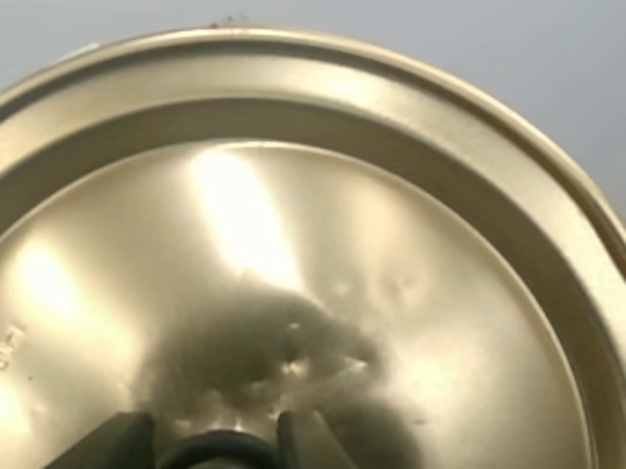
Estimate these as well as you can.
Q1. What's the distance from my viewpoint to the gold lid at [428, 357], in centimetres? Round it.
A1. Somewhere near 14 cm.

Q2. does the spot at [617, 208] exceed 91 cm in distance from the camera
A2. no

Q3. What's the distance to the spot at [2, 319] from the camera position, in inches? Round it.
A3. It's roughly 6 in from the lens.

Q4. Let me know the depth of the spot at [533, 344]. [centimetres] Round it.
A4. 14 cm.

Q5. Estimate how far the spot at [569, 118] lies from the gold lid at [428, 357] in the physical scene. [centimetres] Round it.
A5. Approximately 41 cm.

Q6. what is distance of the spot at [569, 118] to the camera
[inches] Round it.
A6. Around 20 in.

